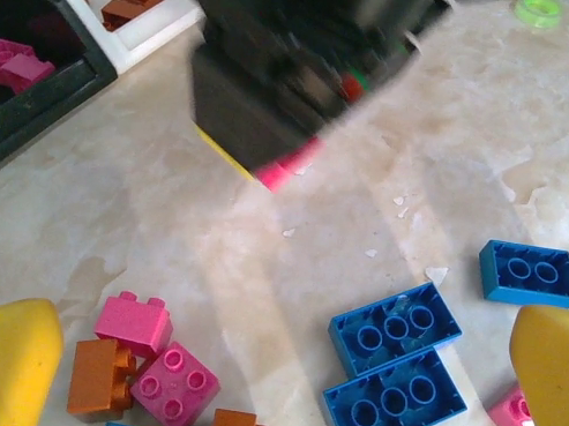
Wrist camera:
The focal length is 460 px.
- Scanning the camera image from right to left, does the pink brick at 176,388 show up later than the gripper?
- Yes.
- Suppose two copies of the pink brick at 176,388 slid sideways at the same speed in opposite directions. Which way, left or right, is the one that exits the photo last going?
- Right.
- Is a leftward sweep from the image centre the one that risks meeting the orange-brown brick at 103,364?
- Yes.
